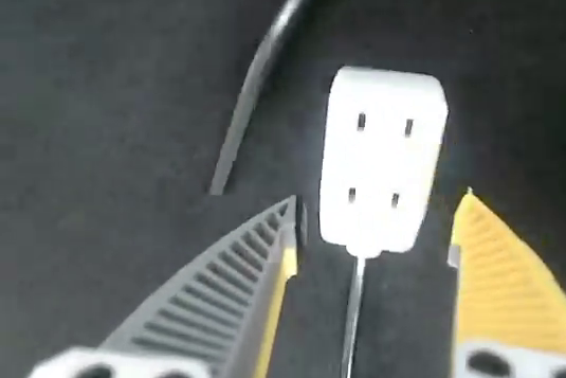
Q: Looking at the picture, what's the actual width of the small white plug at (386, 117)? No need to be exact. Tell me briefly.
A: Something like 3 centimeters.
Q: What's the distance from my viewpoint to the small white plug at (386, 117)? No need to be exact. Tell me briefly.
A: Looks like 11 centimeters.
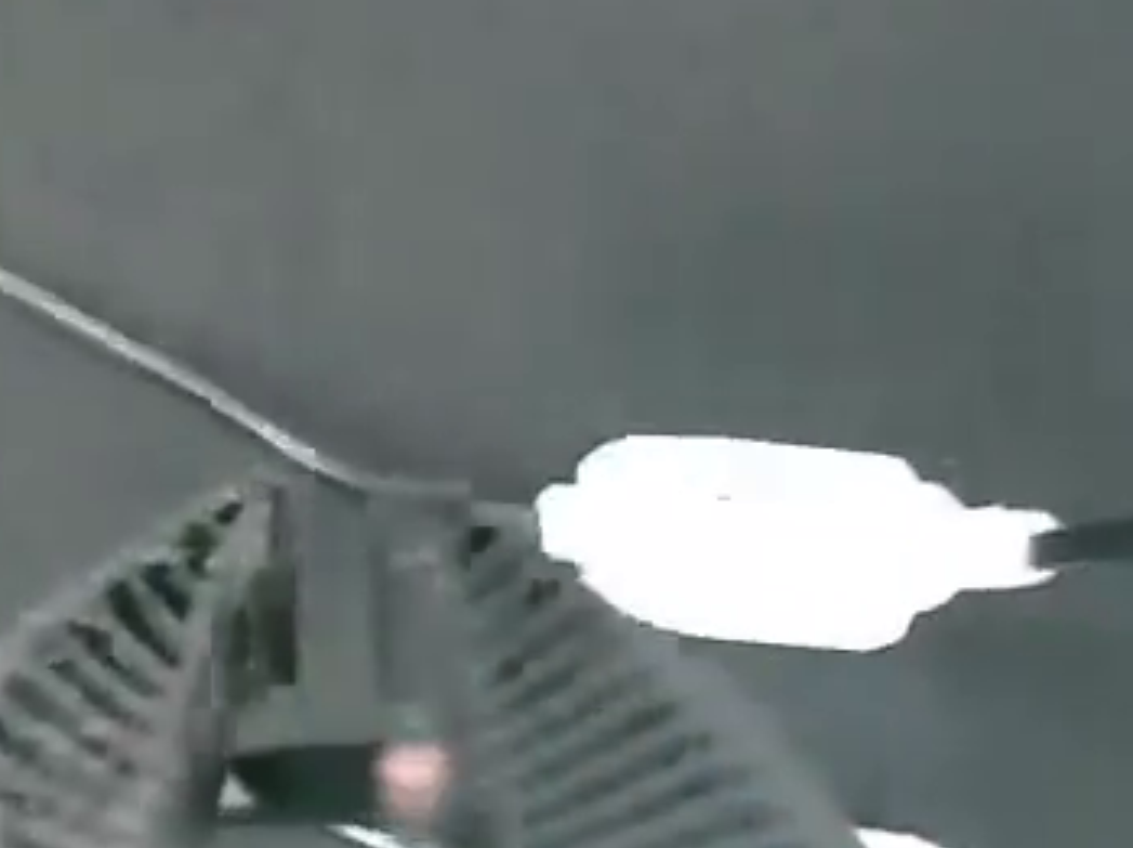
Q: What's the distance from my viewpoint to the small white plug at (712, 537)? No need to be exact. Tell me briefly.
A: Looks like 23 centimeters.
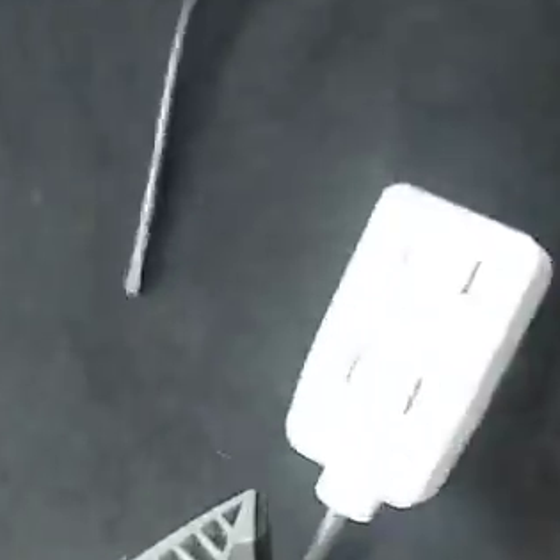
Q: What's the distance from my viewpoint to the small white plug? No need to be exact. Tell me briefly.
A: Looks like 14 centimeters.
